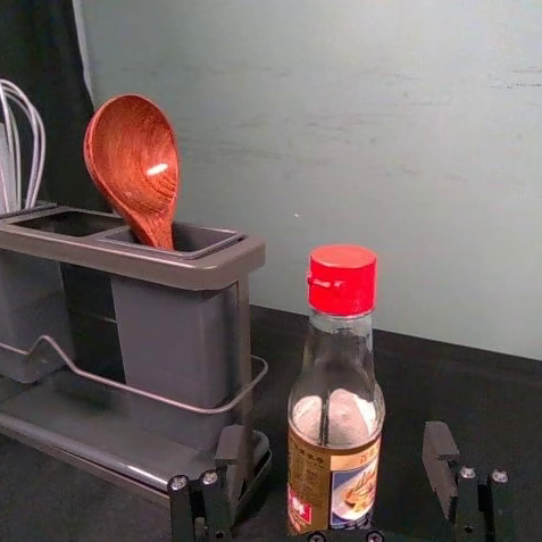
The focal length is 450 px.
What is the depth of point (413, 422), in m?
0.361
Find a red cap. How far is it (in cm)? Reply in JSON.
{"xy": [341, 278], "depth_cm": 18.3}
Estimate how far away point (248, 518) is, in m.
0.274
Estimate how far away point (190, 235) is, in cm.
26.7
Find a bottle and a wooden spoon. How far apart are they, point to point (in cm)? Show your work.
Bottle: at (335, 411), depth ~ 20.0 cm
Wooden spoon: at (131, 152), depth ~ 25.9 cm
Offset in the image plane ~ 17.5 cm
Depth offset = 25.9 - 20.0 = 5.9 cm
Total distance = sqrt(offset in the image plane**2 + depth offset**2) = sqrt(17.5**2 + 5.9**2) = 18.5 cm
